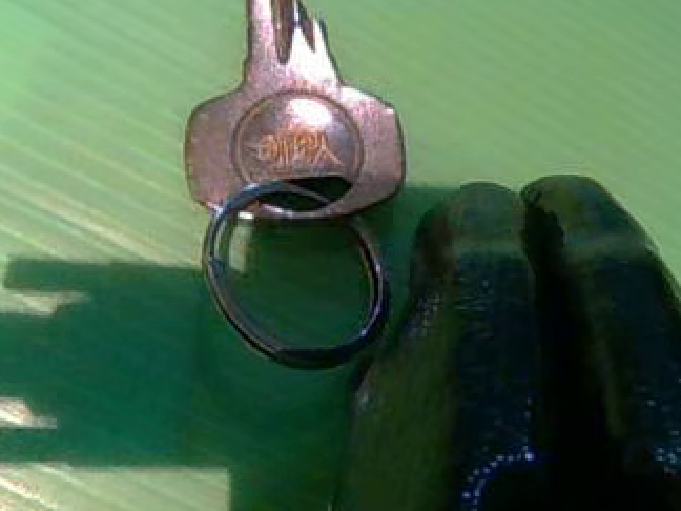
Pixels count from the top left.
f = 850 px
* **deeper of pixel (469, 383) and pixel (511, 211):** Pixel (511, 211).
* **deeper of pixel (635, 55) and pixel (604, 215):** Pixel (635, 55).
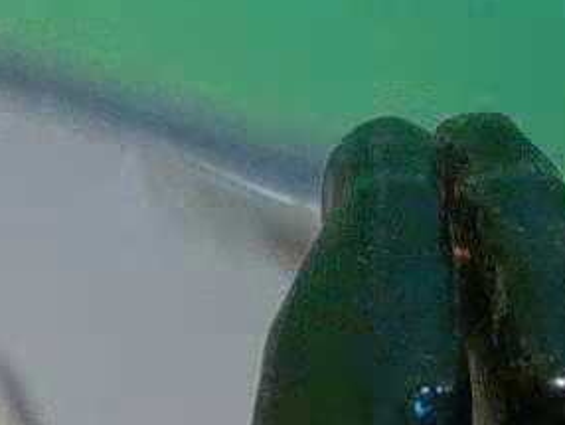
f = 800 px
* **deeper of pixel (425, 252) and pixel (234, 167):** Pixel (234, 167).
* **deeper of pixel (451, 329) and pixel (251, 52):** Pixel (251, 52).
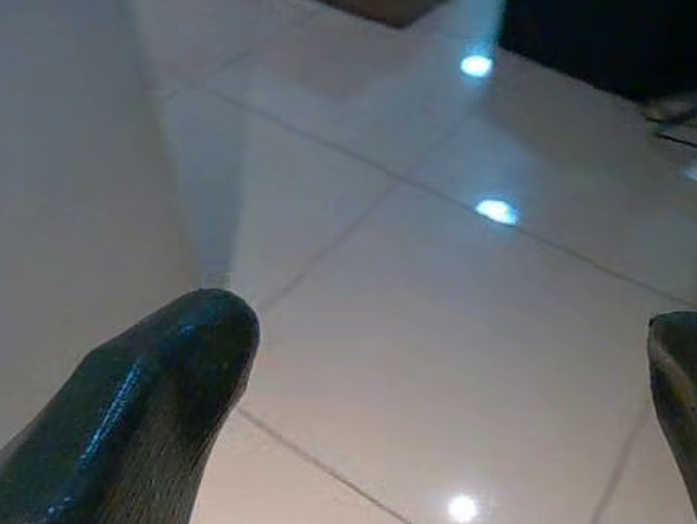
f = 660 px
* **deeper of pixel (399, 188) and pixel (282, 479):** Pixel (399, 188).
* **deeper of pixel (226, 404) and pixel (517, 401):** Pixel (517, 401).
